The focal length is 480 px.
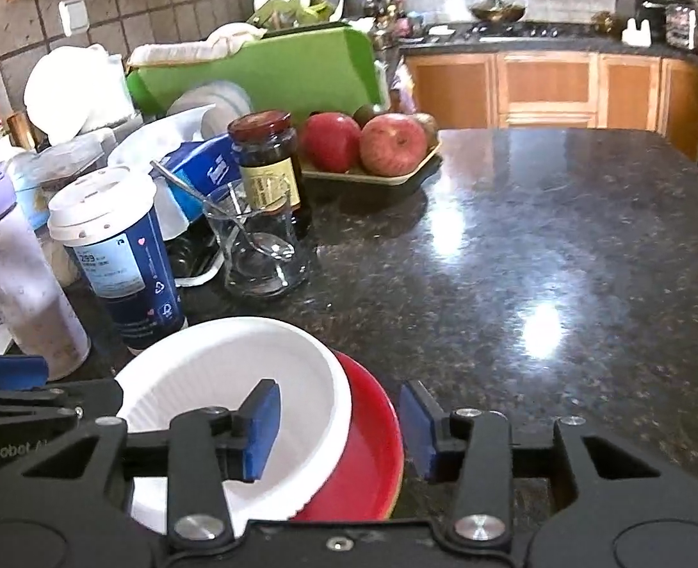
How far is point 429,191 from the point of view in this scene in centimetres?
55.0

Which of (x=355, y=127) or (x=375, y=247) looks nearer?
(x=375, y=247)

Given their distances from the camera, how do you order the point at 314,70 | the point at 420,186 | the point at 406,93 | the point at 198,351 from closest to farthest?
the point at 198,351, the point at 420,186, the point at 314,70, the point at 406,93

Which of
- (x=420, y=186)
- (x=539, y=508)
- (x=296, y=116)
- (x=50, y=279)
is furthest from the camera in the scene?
(x=296, y=116)

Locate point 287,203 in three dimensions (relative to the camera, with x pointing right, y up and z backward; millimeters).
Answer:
(-54, 70, -413)

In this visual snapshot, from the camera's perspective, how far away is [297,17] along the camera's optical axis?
5.636 ft

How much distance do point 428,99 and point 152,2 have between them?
1.685 metres

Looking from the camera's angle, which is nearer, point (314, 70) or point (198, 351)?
point (198, 351)

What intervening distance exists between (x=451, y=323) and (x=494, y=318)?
35 mm

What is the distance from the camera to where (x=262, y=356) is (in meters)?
0.250

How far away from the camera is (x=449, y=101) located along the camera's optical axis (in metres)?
2.471

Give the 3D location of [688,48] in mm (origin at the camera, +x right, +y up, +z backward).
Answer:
(1870, 1277, -1891)

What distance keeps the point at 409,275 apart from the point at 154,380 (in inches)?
9.73

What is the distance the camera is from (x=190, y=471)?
7.0 cm

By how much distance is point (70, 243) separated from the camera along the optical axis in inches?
11.83

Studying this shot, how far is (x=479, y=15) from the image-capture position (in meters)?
2.402

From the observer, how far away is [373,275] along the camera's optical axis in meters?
0.432

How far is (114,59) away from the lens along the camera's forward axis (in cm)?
47.5

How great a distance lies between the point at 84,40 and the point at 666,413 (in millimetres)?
1246

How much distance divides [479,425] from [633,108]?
289.8cm

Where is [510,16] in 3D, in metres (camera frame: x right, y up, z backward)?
(0.923, 1.518, -2.310)

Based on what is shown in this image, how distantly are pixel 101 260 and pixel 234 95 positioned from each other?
0.377m

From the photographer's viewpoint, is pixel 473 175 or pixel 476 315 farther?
pixel 473 175
